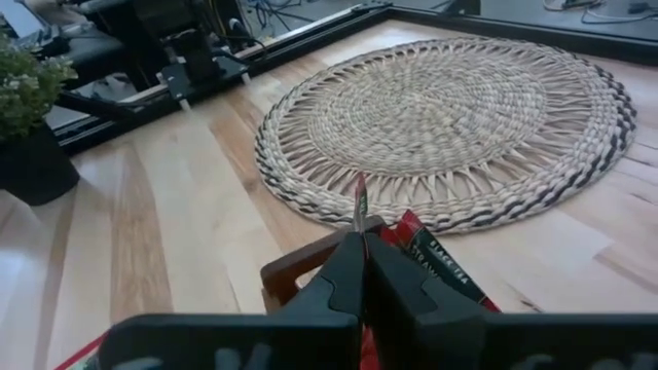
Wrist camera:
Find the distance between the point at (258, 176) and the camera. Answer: Depth: 33cm.
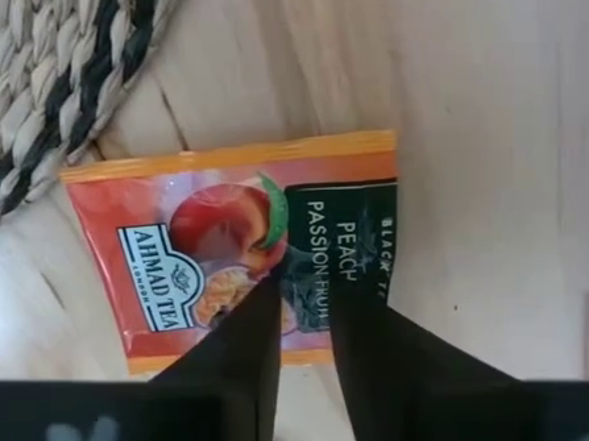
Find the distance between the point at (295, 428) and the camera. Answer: Depth: 13cm.
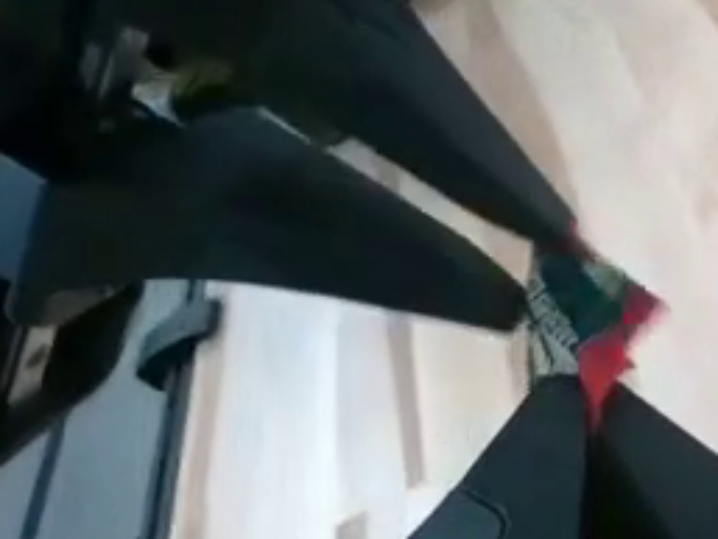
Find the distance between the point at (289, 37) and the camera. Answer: Depth: 13cm.
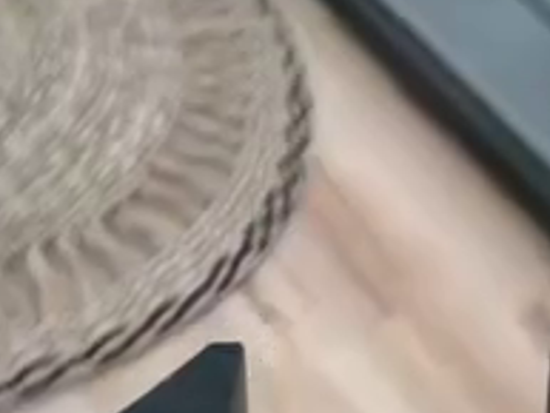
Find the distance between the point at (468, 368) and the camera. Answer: Depth: 38cm.
